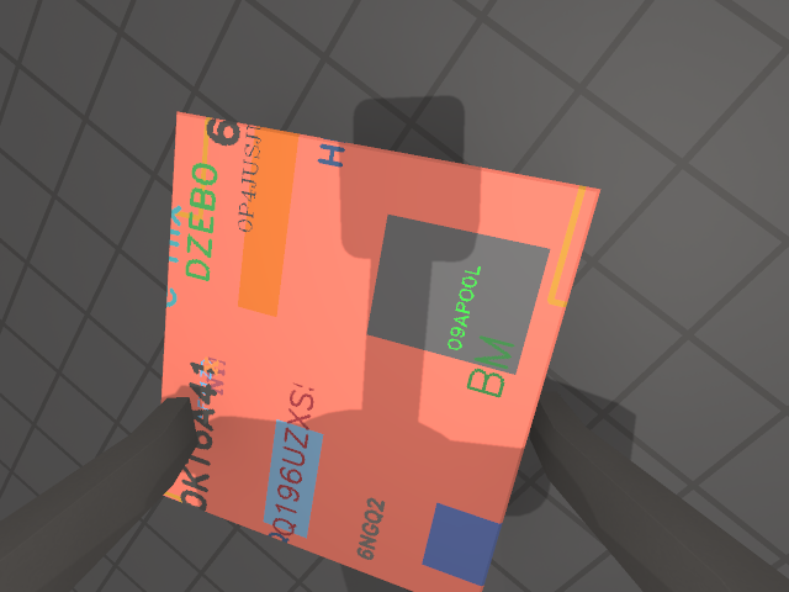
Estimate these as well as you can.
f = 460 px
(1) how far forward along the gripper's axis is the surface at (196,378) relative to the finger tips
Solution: 9 mm.
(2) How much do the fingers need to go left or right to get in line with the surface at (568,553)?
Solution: Maybe 74 mm to the right.
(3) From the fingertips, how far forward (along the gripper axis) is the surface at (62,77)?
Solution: 82 mm more.
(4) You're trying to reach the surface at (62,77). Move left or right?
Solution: Going by the photo, left.
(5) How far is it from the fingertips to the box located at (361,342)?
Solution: 28 mm away.
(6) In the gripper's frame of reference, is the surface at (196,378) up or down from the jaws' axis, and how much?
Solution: The surface at (196,378) is 9 mm up.
